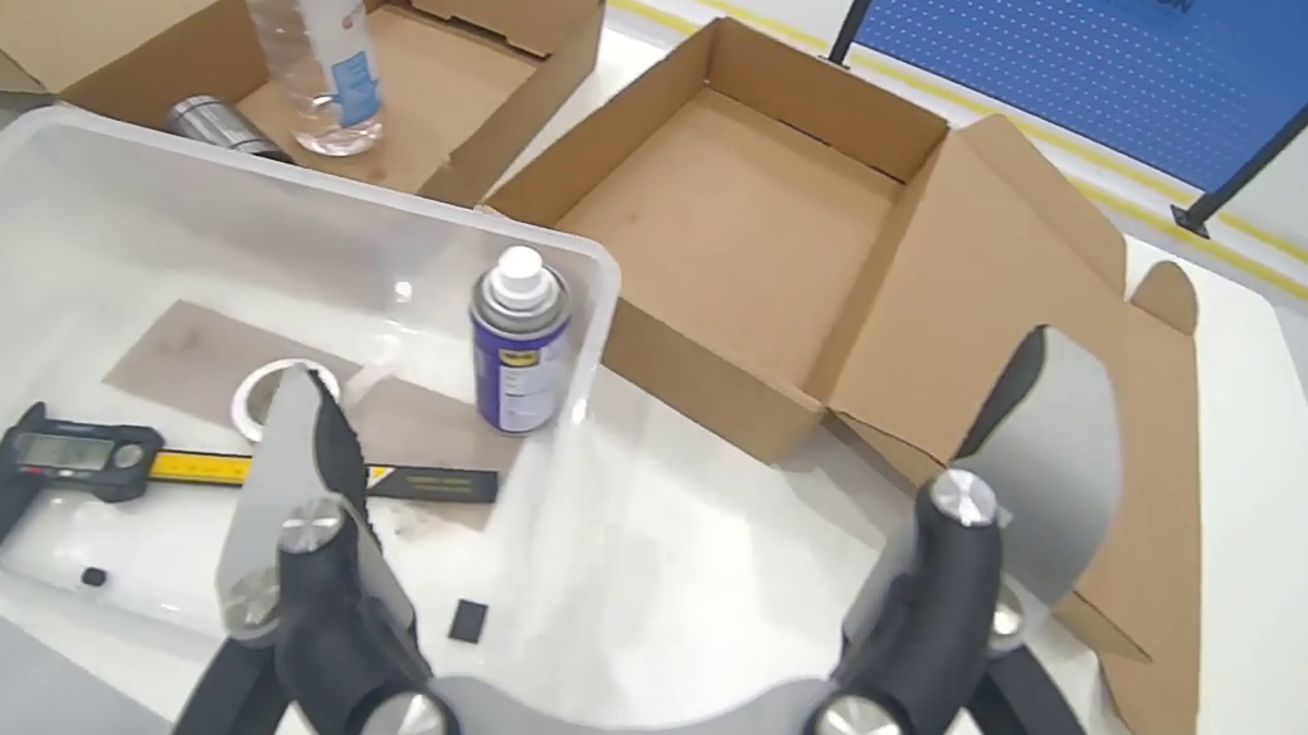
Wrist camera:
The distance between the lens and the white plastic tray is 287 mm.
Width-wise, the spray can near (x=519, y=305) comes in at 40 mm.
From the lens, the spray can near (x=519, y=305) is about 248 mm away.
